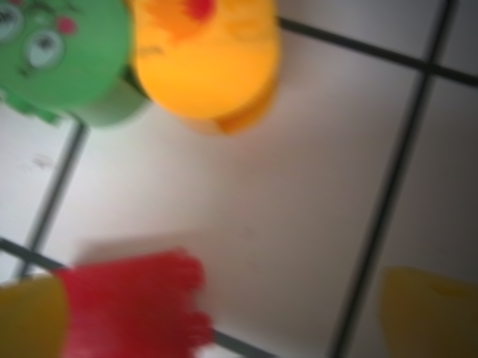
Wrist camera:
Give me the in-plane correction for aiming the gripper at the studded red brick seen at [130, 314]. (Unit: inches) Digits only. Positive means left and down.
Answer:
[1.0, 1.1]
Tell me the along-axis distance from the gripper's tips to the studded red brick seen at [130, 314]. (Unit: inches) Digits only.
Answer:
0.8
